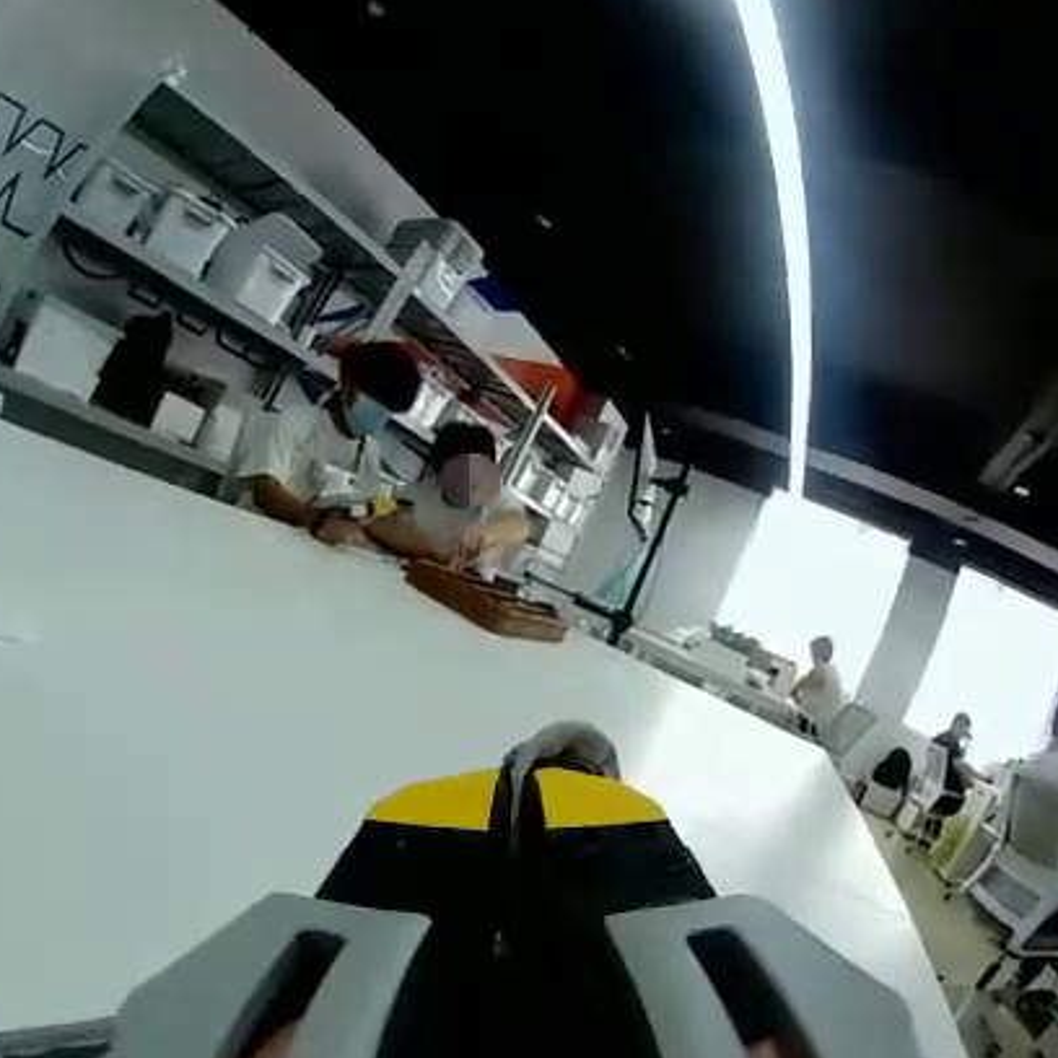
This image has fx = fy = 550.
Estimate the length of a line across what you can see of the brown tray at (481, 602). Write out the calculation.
True size ~ 38.1 cm
Edge pixels: (404, 574), (564, 635)
Apparent size = sqrt((564 - 404)**2 + (635 - 574)**2) = 171 px
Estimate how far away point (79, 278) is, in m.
1.593
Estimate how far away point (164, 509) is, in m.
0.646
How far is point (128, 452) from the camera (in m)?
2.080
